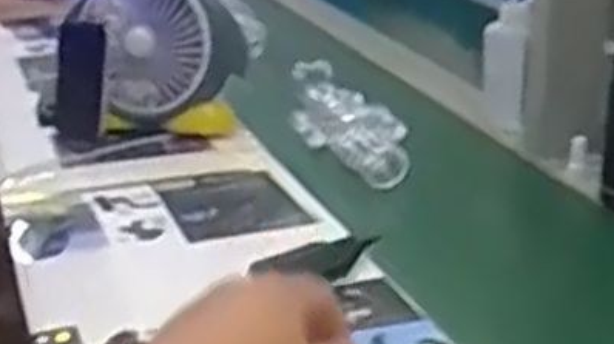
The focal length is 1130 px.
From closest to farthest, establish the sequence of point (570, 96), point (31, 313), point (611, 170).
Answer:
1. point (31, 313)
2. point (611, 170)
3. point (570, 96)

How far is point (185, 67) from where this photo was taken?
4.759 ft

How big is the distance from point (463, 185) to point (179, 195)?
0.326 meters

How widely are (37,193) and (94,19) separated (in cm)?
29.5

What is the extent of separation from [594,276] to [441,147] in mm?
246

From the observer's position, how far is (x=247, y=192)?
4.192 ft

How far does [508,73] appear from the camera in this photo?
1446 mm

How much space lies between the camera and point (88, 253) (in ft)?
3.739

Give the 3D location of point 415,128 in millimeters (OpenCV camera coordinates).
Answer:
(133, -53, 1399)

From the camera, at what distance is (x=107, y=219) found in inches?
46.96

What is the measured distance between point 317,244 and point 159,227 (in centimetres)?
18.1

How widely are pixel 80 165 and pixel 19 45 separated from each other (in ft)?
2.080

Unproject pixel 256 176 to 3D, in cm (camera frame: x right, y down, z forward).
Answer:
(-5.8, 0.5, 130.0)

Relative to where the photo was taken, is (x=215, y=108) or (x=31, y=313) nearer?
(x=31, y=313)

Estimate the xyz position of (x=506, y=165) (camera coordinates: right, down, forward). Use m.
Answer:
(0.228, -0.007, 1.312)

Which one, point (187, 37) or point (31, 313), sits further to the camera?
point (187, 37)

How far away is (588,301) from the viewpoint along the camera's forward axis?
3.955ft

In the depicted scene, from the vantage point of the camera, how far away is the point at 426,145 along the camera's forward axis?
136.8 centimetres

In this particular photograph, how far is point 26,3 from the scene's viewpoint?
220.1 centimetres

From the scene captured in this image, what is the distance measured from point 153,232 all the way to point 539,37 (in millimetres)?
521

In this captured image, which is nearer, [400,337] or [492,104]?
[400,337]

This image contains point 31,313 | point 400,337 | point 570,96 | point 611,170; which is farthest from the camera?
point 570,96

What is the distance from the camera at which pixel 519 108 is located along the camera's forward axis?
1.452 metres
